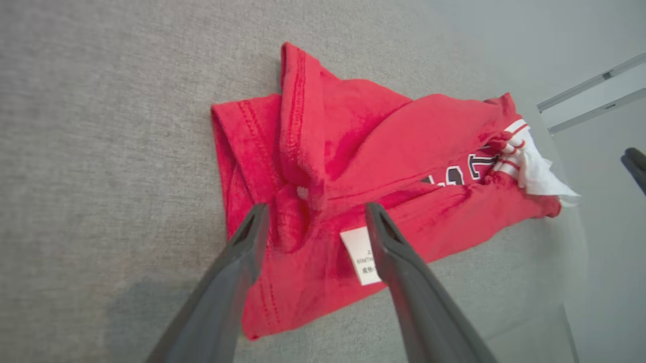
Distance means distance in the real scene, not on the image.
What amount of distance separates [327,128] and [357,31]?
13.2 centimetres

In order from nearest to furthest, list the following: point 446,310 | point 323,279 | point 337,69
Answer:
point 446,310, point 323,279, point 337,69

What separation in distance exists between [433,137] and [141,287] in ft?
0.68

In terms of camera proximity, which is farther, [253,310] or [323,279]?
[323,279]

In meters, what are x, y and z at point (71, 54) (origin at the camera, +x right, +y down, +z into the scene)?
(-0.116, -0.064, 0.106)

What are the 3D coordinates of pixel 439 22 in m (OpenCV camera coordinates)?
(0.167, -0.245, 0.342)

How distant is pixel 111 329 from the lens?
9.8 cm

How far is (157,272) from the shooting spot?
109 mm

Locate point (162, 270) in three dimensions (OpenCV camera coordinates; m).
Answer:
(-0.073, 0.035, 0.110)

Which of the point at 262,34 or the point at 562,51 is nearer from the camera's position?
the point at 262,34

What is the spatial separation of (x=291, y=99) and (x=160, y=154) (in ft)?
0.24

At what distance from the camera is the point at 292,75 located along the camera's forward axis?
14.3cm

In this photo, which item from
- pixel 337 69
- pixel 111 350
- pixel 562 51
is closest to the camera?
pixel 111 350

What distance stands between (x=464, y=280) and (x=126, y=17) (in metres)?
0.31

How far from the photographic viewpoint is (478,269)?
0.801 feet

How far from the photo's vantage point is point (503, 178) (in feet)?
0.82

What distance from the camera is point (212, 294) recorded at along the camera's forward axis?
0.217ft

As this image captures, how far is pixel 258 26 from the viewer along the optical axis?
0.16m

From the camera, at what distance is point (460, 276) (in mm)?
225

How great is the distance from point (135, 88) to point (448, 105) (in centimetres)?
23.1

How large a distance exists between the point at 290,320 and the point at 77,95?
14.8cm

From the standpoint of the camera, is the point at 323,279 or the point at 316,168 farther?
the point at 323,279

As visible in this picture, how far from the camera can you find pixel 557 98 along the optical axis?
102.2 centimetres
